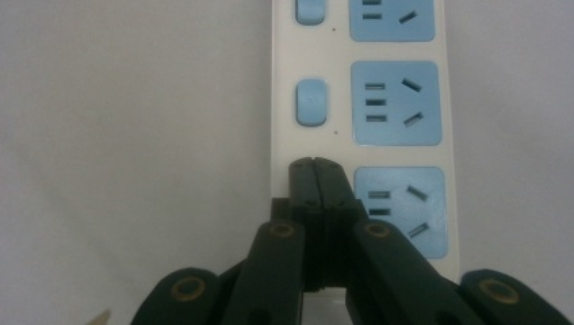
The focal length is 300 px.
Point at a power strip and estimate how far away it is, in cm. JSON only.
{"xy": [418, 102], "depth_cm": 11.4}
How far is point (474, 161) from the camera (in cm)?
14.1
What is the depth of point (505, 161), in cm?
14.1
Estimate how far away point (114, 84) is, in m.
0.146
